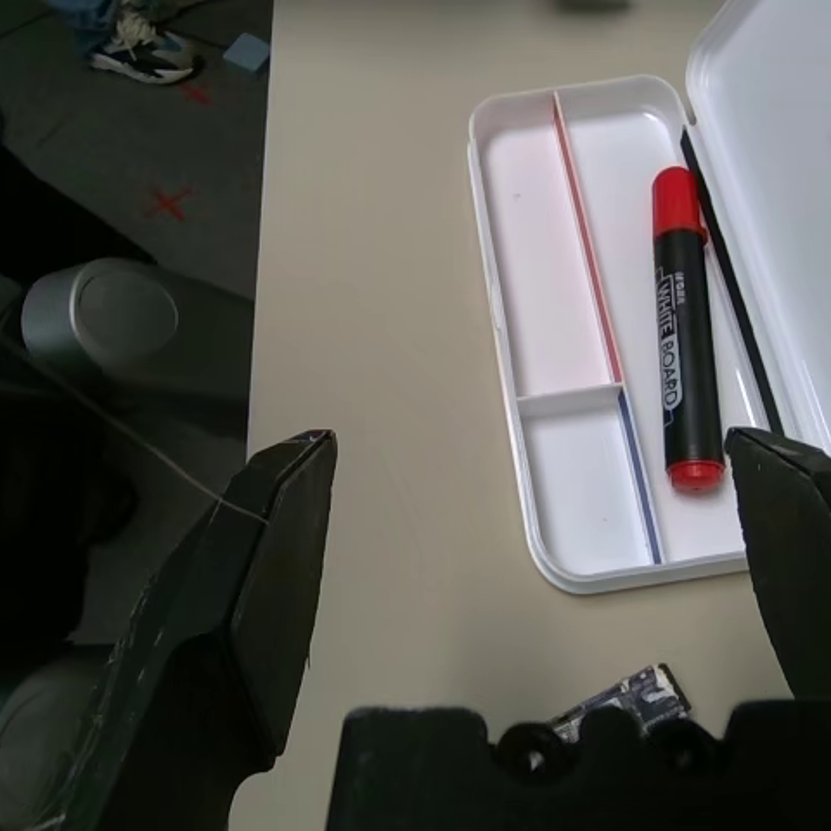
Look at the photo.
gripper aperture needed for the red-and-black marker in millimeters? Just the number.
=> 17
